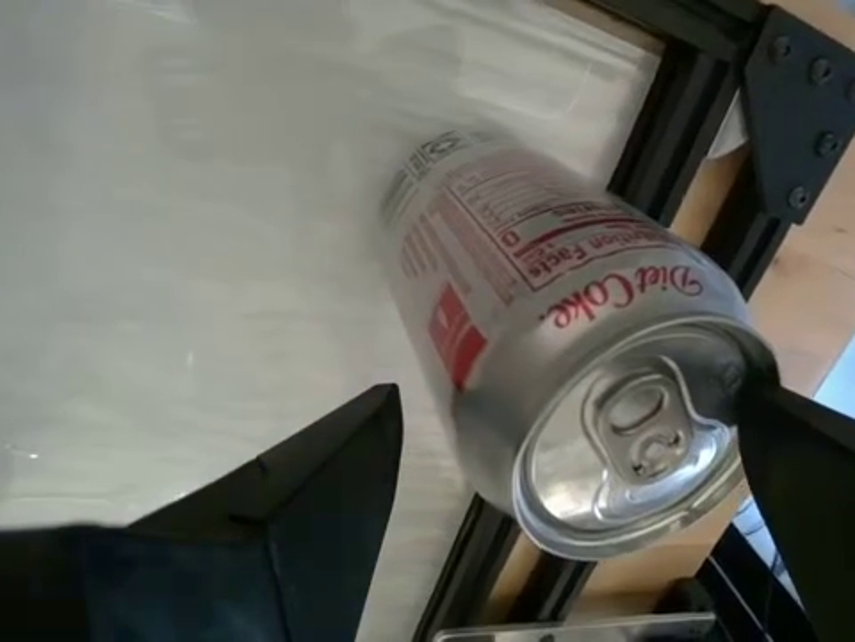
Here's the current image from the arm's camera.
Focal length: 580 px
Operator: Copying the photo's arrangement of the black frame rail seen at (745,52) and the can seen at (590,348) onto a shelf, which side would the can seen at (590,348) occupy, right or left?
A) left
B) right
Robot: A
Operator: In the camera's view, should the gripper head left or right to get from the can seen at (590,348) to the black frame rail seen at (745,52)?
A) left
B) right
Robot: B
